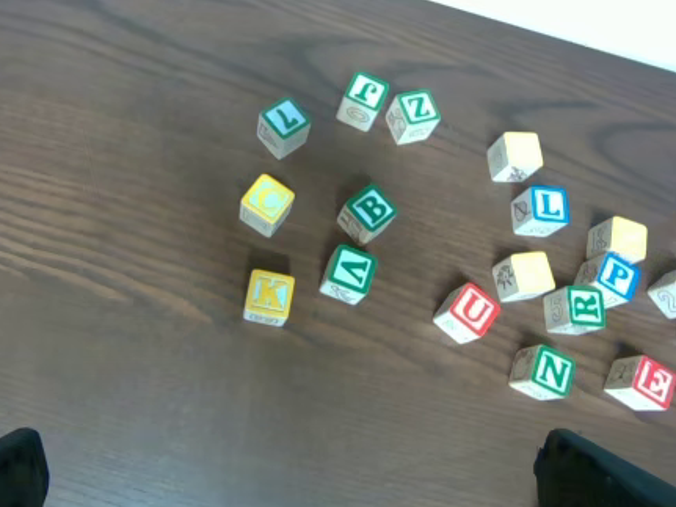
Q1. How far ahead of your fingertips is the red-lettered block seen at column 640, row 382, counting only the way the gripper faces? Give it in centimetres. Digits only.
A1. 22.7

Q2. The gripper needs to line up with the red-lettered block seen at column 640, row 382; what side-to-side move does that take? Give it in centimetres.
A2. right 25.7

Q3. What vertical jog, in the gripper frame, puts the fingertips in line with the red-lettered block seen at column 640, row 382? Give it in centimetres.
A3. down 15.6

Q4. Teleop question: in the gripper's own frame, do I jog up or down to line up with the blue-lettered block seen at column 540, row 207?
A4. down

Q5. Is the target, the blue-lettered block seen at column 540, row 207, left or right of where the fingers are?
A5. right

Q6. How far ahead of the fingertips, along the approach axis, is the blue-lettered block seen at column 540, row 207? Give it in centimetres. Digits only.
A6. 31.1

